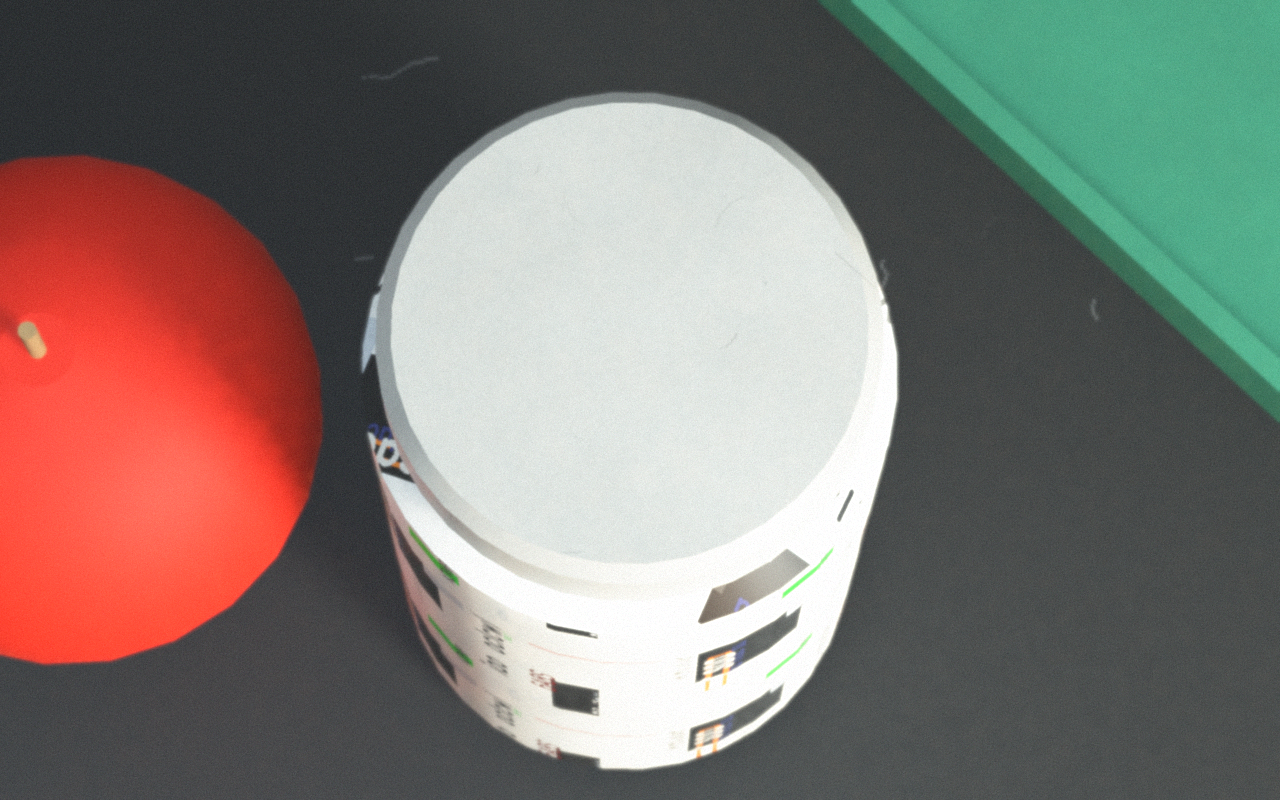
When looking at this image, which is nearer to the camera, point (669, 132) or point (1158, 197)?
point (669, 132)

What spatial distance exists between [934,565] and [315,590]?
0.094m

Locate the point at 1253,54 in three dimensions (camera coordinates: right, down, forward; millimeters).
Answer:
(96, -54, 649)

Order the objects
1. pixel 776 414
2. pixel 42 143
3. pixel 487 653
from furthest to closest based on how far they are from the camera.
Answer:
1. pixel 42 143
2. pixel 487 653
3. pixel 776 414

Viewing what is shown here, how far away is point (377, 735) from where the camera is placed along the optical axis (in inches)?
24.60

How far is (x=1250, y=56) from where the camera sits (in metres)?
0.649

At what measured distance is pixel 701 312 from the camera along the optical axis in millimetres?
505

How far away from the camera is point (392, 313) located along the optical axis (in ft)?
1.656

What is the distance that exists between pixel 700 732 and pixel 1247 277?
0.381 feet

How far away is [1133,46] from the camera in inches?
25.56

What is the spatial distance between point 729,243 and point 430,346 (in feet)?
0.127

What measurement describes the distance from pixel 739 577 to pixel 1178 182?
0.518ft

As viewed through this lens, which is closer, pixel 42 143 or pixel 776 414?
pixel 776 414

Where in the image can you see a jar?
(628, 423)

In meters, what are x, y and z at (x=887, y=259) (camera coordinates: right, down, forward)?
(0.038, -0.022, 0.644)

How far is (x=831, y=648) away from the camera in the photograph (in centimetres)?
62.9

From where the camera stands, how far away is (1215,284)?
640 millimetres

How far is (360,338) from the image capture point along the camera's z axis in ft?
2.099
